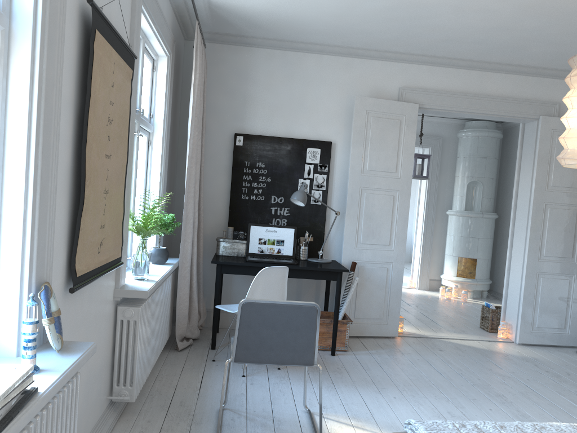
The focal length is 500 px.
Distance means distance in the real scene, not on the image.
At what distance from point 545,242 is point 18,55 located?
5029 millimetres

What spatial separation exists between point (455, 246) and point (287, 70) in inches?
170

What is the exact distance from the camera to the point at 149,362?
3.25 meters

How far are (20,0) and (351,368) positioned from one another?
11.1 ft

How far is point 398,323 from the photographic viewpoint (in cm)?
504

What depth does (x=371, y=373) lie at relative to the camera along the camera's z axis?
3936 millimetres

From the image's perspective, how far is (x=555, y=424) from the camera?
1.79 meters

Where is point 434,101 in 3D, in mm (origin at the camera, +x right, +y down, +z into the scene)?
(1448, -1237, 4967)

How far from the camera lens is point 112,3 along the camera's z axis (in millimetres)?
2330

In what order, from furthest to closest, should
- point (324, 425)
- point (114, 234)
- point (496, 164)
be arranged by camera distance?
point (496, 164) → point (324, 425) → point (114, 234)

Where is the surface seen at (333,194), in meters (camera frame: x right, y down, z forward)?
(0.45, -0.31, 4.97)

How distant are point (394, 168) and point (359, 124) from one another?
1.84ft

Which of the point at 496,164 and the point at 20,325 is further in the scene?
the point at 496,164

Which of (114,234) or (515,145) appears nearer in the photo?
(114,234)

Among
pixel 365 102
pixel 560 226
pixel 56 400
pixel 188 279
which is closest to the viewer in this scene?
pixel 56 400

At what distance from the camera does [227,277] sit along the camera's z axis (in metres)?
4.93

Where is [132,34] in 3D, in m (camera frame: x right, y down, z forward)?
(-0.84, -1.03, 2.69)

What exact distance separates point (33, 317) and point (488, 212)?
7332 millimetres

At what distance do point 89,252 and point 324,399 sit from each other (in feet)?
6.33

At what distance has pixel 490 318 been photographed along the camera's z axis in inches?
221

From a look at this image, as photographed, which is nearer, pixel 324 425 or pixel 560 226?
pixel 324 425

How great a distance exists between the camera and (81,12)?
1.94 m

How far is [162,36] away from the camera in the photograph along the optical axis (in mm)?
3527
